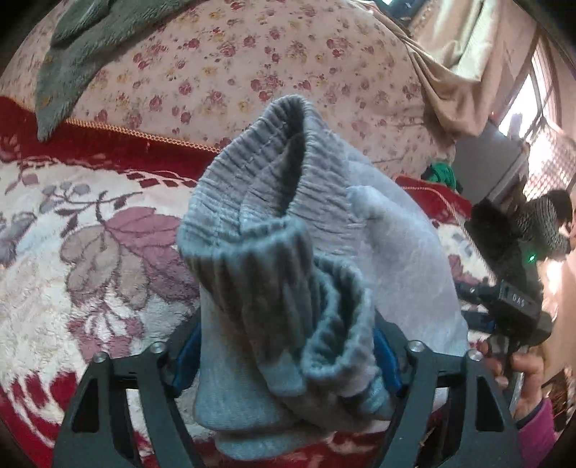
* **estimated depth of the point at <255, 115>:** 36.7 centimetres
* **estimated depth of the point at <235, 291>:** 6.1 centimetres
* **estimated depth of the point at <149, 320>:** 13.3 centimetres
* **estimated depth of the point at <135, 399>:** 8.8 centimetres
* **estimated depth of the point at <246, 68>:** 32.8 centimetres
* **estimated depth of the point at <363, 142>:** 48.4 centimetres
